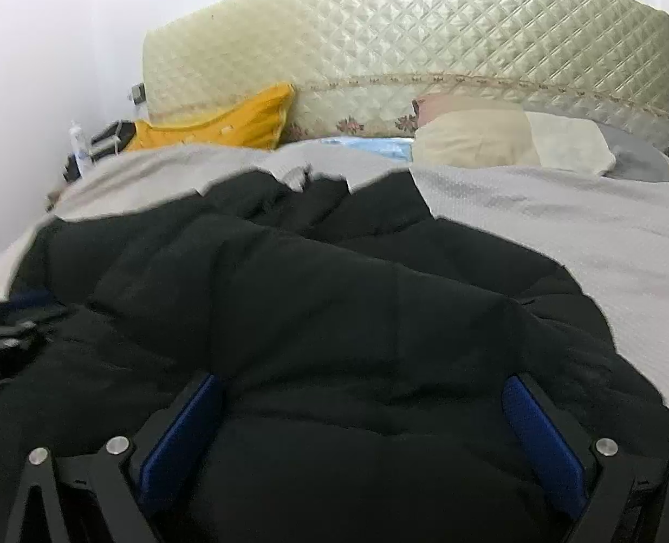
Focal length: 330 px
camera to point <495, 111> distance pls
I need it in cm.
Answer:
Around 56.2 cm
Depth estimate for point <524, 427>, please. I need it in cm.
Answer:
Around 8.7 cm
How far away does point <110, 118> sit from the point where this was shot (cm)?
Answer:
Around 121.5 cm
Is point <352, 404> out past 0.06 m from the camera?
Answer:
Yep
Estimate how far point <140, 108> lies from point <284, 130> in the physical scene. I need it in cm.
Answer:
Around 80.1 cm
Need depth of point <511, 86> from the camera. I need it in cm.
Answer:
Around 65.1 cm
